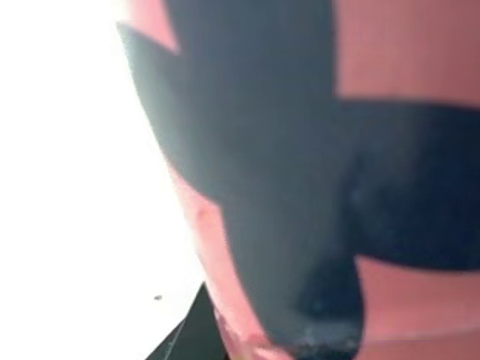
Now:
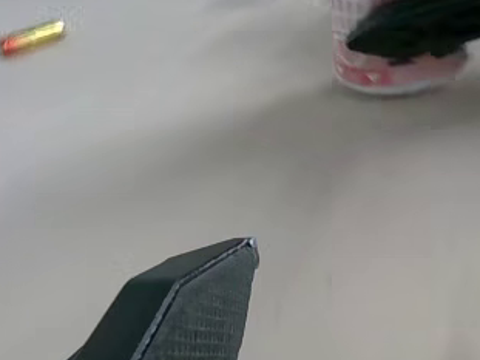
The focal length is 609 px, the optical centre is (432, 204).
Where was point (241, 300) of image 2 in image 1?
on the gripper
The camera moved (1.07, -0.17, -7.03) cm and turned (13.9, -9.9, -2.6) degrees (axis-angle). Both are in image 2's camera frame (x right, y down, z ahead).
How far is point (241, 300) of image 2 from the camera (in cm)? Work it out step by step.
In image 1: it moves with the camera, so can't triangulate
Depth ≈ 9.5 cm
